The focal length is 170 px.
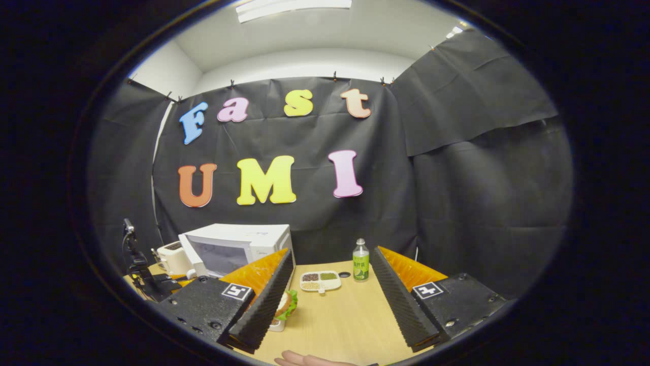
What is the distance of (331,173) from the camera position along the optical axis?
0.89 metres

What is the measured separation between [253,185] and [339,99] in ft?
2.77

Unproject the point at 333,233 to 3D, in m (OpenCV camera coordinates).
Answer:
(0.039, 0.293, 0.848)

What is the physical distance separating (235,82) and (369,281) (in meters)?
1.72

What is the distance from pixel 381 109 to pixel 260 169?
88.9 cm

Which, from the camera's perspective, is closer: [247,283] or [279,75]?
[247,283]

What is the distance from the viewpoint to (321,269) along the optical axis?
0.67 meters

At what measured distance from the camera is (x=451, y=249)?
52.4 cm

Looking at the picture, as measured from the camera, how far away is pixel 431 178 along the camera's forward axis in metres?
0.69

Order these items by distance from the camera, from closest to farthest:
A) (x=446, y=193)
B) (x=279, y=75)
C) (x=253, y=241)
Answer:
(x=253, y=241) < (x=446, y=193) < (x=279, y=75)

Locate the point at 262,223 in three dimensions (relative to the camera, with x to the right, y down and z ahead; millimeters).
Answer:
(-358, 235, 828)

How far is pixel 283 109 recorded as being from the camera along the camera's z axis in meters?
0.92

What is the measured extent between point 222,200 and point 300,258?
60.1 centimetres

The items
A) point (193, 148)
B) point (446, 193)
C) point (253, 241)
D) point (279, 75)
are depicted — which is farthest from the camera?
point (279, 75)

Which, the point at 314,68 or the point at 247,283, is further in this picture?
the point at 314,68

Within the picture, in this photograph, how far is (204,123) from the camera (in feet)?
2.65

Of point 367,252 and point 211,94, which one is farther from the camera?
point 211,94

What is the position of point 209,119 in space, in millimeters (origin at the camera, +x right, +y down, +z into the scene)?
(-825, -534, 822)

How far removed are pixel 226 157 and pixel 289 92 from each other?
65.6cm

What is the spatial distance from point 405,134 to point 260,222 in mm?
1048

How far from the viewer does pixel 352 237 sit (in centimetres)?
85.4

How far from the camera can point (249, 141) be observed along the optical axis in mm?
870

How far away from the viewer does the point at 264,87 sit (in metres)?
0.91
